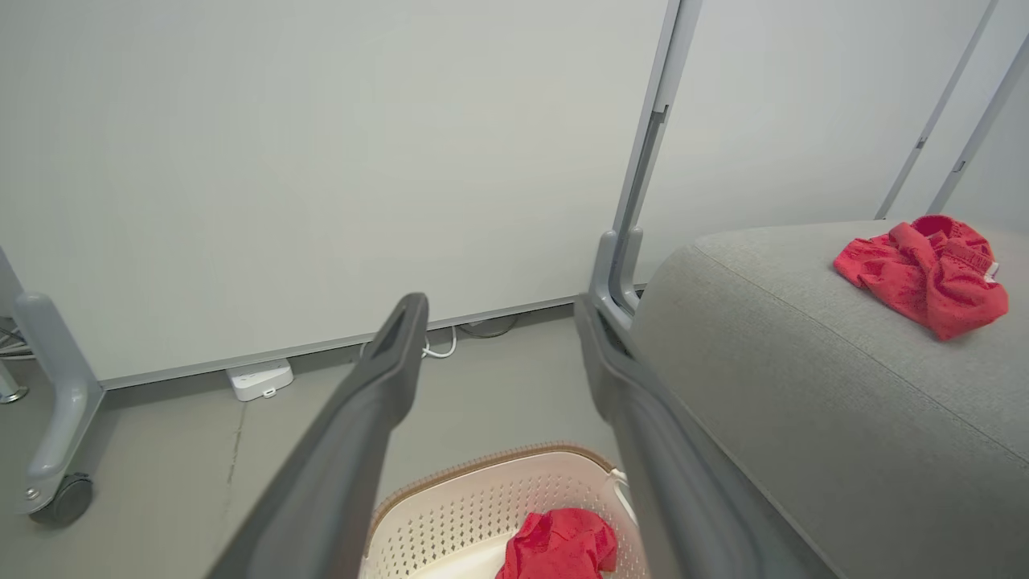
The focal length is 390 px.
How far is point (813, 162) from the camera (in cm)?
103.6
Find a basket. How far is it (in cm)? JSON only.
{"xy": [448, 519], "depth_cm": 45.7}
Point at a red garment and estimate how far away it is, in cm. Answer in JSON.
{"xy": [563, 548], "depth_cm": 40.8}
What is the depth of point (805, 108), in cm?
91.4
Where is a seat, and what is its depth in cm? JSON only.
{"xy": [866, 415], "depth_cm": 37.4}
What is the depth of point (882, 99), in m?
1.025
